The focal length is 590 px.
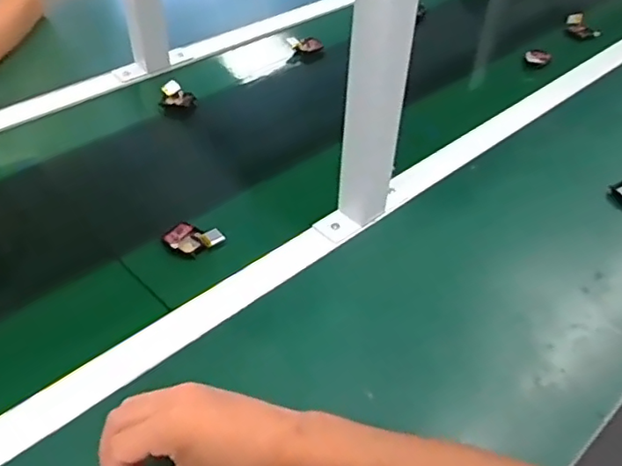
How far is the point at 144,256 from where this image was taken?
0.611 m

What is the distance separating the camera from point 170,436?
1.225ft

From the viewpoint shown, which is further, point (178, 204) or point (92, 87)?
point (92, 87)

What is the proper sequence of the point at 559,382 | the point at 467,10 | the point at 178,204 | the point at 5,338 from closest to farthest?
the point at 559,382
the point at 5,338
the point at 178,204
the point at 467,10

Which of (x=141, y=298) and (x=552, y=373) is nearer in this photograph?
(x=552, y=373)

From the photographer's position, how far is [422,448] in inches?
15.61

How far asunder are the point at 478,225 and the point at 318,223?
178 mm

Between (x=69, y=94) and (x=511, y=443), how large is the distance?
2.304 feet

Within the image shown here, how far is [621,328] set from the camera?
0.551 m

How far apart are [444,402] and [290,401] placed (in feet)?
0.469

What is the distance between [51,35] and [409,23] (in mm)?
699

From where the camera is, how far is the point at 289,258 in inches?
24.23

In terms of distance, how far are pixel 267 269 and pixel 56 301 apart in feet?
0.685

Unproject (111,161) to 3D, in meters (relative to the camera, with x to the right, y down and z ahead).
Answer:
(-0.238, -0.086, 0.710)

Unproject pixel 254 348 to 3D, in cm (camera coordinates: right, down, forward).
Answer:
(-5.3, 11.0, 56.1)

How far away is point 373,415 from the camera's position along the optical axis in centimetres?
55.4

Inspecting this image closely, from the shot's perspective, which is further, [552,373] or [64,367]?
[64,367]

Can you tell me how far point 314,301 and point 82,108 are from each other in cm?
50.5

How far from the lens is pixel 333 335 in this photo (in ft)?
1.884

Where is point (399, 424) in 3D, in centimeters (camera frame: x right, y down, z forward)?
(8.3, 17.9, 55.3)

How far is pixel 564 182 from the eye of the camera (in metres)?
0.751

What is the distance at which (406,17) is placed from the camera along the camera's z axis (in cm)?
50.0

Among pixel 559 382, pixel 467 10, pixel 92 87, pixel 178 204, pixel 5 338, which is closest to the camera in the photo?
pixel 559 382
